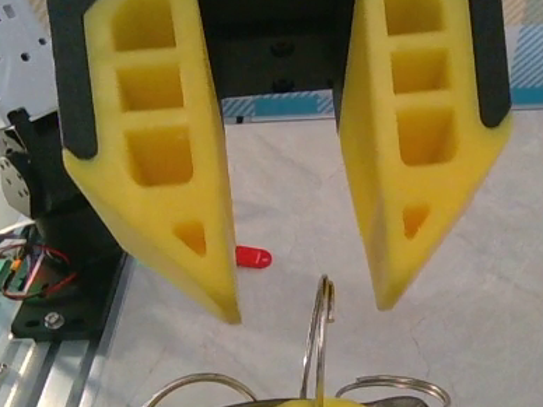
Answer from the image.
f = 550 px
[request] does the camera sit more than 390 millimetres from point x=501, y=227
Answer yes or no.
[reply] yes
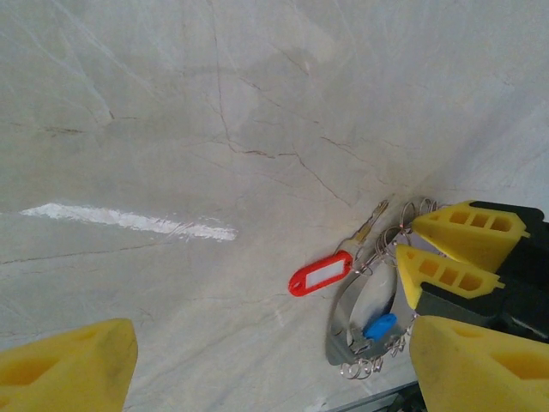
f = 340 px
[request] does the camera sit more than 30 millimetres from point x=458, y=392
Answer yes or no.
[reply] yes
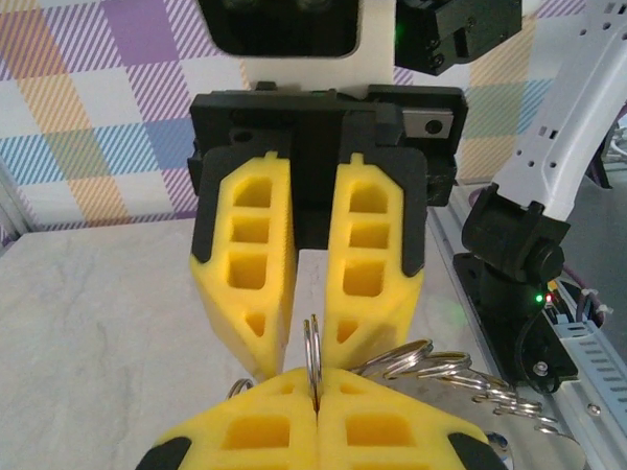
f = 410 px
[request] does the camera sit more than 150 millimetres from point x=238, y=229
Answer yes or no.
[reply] no
